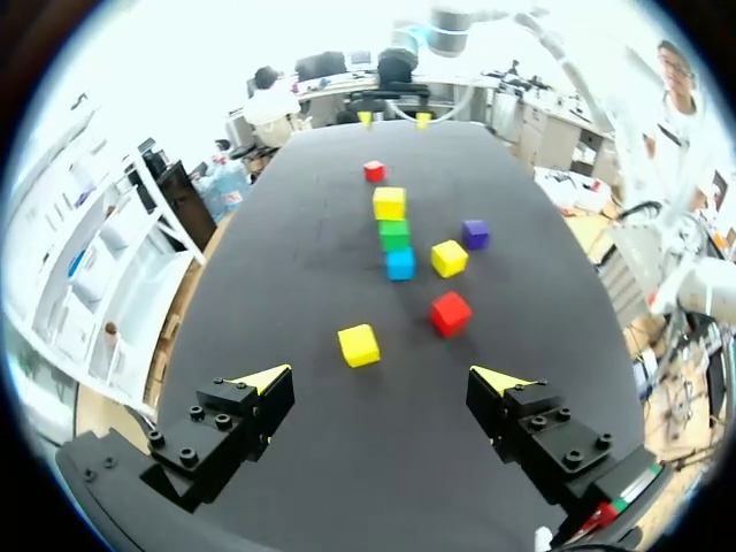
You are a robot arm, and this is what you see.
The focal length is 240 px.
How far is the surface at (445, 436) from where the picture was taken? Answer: 191 mm
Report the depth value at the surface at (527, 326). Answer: 252 mm
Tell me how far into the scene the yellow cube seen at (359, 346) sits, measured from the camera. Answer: 226 mm
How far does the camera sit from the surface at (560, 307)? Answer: 260 mm
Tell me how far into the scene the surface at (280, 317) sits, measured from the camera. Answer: 284 mm
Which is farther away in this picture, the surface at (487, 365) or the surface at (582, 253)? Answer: The surface at (582, 253)
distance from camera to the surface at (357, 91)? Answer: 1895 mm
